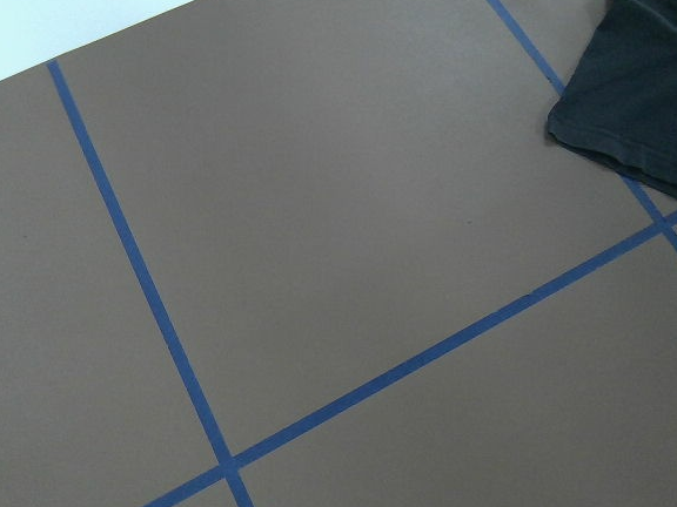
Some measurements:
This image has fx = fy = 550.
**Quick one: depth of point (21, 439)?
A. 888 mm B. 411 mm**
B

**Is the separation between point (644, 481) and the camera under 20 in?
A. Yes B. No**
A

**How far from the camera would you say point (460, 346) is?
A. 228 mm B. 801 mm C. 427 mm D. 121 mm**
C

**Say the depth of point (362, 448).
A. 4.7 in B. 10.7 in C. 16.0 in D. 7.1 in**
C

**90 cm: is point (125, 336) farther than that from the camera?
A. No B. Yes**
A

